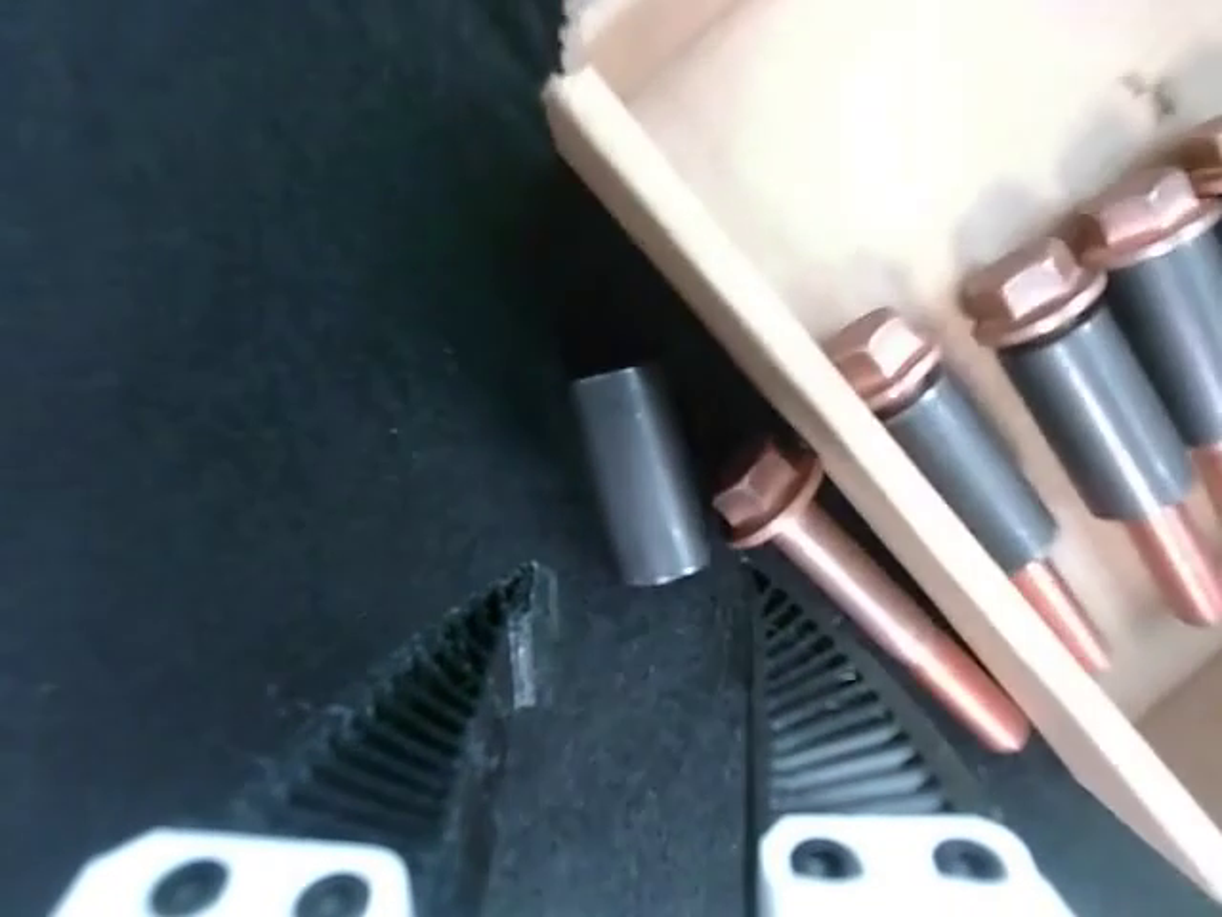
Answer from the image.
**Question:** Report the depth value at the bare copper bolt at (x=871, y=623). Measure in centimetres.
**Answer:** Roughly 15 cm from the viewpoint.

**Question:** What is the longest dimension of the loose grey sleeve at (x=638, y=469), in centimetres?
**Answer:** Around 4 cm, longest side.

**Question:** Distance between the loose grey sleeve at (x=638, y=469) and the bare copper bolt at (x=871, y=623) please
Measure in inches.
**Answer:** Straight line: 2 in.

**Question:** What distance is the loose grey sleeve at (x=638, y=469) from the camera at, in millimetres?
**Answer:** Approximately 138 mm.

